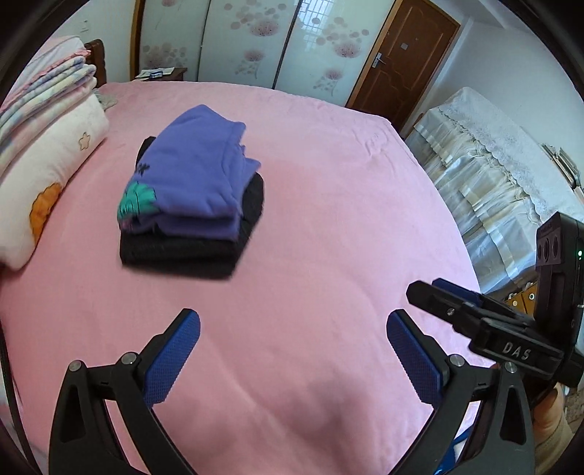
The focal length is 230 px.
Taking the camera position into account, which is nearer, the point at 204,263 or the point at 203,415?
the point at 203,415

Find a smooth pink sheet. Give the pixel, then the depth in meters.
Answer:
[328,182], 0.737 meters

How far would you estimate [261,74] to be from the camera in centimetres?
155.8

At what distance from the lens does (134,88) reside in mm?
952

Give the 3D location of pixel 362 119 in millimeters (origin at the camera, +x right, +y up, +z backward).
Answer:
(450, 811, -1215)

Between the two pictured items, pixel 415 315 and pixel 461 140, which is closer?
pixel 415 315

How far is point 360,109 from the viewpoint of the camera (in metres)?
2.377

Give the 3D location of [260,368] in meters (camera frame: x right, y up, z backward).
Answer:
(-0.059, -0.231, -0.380)

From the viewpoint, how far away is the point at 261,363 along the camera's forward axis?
38.7 centimetres

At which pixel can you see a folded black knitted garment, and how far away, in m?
[190, 249], 0.387 m

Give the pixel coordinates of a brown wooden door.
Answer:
(401, 61)

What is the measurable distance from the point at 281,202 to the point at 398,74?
8.722 ft

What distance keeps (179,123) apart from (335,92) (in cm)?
186.5

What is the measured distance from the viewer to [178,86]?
1.026 m

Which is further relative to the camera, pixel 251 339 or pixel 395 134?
pixel 395 134

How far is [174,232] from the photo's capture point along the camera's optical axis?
36.2cm

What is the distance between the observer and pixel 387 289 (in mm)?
549

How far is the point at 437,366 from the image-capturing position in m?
0.060

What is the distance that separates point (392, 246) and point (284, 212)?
1.130ft

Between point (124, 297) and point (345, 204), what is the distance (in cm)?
66.3
